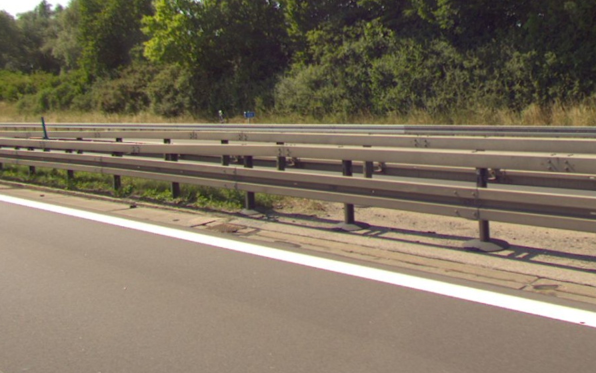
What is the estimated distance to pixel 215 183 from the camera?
977 centimetres

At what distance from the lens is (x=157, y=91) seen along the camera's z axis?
4808cm

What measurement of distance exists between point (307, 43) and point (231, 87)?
7204 millimetres

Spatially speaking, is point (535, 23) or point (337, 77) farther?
point (337, 77)

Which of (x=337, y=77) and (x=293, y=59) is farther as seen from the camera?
(x=293, y=59)

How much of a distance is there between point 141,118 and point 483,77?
29484mm

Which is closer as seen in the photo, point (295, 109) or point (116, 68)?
point (295, 109)

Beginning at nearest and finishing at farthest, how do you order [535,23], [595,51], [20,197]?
[20,197] → [595,51] → [535,23]

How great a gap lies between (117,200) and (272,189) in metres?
4.58

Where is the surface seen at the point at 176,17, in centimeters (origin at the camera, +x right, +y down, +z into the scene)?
(-810, -1100, 4498)

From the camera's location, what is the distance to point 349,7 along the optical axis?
35.7 metres

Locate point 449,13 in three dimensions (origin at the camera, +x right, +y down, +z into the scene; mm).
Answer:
(6593, -7326, 28013)

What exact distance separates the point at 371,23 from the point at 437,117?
8720 millimetres

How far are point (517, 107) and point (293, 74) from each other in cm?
1507

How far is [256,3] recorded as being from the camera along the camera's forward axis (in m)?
39.5

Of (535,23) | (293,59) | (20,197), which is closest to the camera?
(20,197)

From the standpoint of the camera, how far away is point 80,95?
197ft

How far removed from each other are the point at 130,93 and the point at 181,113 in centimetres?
788

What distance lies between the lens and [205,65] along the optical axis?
4399 centimetres

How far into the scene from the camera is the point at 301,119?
35088 mm

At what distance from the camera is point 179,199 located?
11.3m

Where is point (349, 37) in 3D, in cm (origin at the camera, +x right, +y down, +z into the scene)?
(261, -737, 3330)

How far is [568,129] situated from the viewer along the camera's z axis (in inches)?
909
